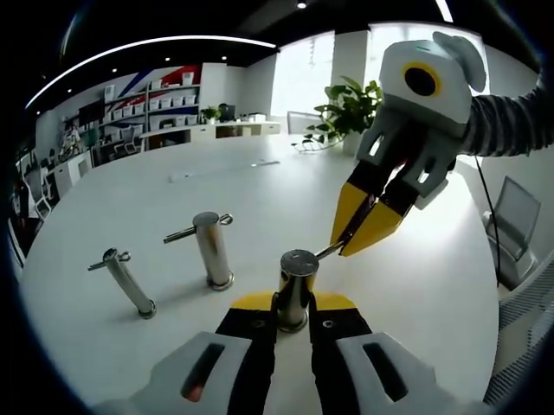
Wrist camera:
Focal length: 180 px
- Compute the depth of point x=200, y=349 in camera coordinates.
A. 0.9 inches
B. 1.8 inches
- B. 1.8 inches
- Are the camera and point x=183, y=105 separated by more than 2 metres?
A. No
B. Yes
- B. Yes
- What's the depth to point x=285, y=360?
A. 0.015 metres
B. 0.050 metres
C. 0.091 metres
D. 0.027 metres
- C. 0.091 metres
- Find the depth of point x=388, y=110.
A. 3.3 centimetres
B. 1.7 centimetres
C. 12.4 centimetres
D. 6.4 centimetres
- C. 12.4 centimetres
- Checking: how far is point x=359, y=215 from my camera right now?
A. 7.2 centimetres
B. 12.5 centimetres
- B. 12.5 centimetres
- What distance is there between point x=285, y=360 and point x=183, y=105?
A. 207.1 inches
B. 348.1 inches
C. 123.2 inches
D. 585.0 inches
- A. 207.1 inches
